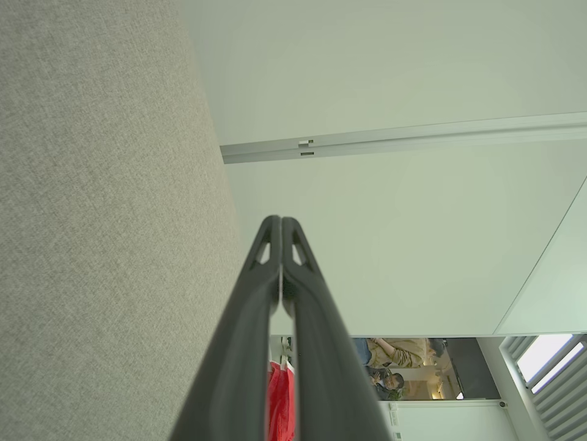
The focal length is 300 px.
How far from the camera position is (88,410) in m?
0.153

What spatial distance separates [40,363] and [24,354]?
11mm

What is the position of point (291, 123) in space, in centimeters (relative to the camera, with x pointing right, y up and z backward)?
(-0.6, 22.8, -69.4)

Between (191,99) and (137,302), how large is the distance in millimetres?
191

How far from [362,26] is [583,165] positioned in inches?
25.50

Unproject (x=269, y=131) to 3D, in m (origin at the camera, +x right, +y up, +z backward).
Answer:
(-0.059, 0.213, -0.706)

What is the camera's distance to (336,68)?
24.16 inches

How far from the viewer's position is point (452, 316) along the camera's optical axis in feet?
3.660

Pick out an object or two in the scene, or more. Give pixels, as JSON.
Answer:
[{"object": "distance", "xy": [390, 368]}]

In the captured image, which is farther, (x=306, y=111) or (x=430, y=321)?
(x=430, y=321)

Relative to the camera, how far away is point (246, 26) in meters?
0.564

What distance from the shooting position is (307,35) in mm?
576

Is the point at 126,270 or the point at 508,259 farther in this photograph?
the point at 508,259

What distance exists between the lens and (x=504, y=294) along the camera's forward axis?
3.401 ft

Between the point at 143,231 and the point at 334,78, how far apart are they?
0.563 m

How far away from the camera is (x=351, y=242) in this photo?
919mm

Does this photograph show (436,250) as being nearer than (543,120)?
No

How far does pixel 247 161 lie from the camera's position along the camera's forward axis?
2.499 ft
